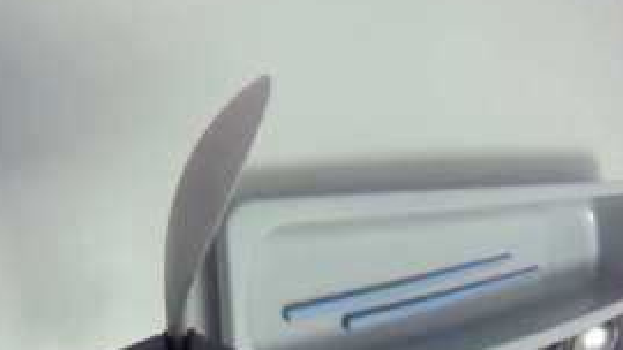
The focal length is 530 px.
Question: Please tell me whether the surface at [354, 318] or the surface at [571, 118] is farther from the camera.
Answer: the surface at [571, 118]

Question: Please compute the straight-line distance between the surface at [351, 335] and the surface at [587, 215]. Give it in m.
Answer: 0.258 meters

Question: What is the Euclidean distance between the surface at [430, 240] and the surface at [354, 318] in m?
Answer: 0.070 meters

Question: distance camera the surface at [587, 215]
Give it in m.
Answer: 0.400 meters

